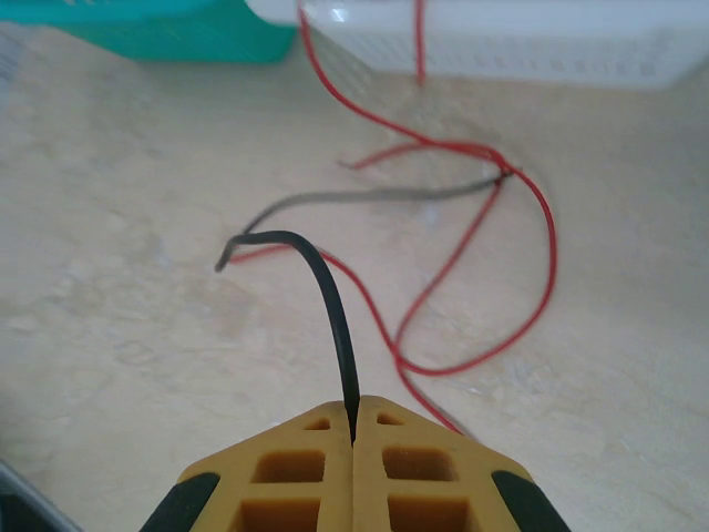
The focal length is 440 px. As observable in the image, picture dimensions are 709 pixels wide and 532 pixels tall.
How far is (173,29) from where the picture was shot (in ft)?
0.997

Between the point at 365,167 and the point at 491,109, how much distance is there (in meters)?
0.090

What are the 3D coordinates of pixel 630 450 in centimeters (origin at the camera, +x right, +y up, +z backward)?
(13.8, -9.2, -21.4)

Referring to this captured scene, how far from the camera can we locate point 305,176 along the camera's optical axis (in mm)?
323

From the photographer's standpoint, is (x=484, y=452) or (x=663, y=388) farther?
(x=663, y=388)

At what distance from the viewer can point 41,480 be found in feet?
1.176

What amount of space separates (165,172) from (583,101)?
32.5 centimetres

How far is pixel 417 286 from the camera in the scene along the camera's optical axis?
0.273 metres

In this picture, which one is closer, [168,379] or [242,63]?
[168,379]

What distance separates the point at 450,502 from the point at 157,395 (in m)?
0.323

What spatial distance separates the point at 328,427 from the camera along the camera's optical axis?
0.269ft

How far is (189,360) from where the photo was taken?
0.327 meters

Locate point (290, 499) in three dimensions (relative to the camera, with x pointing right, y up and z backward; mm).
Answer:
(-8, -32, -60)

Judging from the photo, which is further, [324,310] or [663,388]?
[324,310]

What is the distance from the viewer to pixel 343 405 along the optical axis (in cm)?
8.8

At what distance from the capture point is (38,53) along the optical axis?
1.651 ft

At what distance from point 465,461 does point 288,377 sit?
0.239 metres
